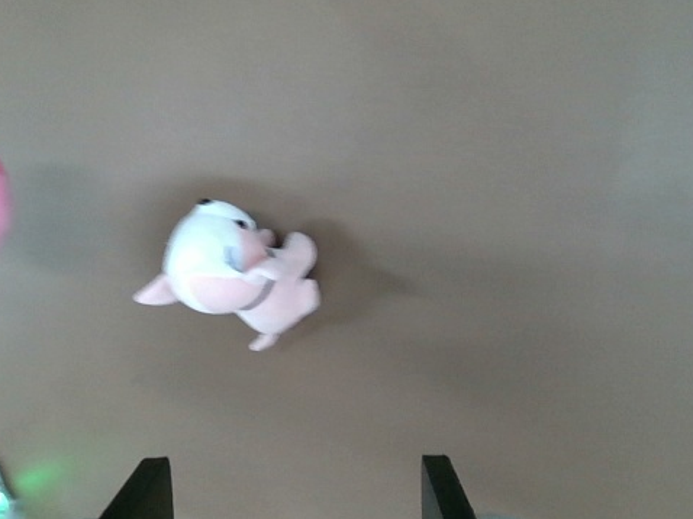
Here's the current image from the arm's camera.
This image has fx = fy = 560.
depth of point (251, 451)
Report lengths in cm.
73.0 centimeters.
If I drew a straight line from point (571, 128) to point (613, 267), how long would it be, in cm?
13.4 centimeters.
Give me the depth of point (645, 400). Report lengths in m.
0.517 meters.
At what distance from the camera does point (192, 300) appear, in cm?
54.2 centimeters.
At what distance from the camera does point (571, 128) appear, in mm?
524 millimeters.
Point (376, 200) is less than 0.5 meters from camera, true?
No.
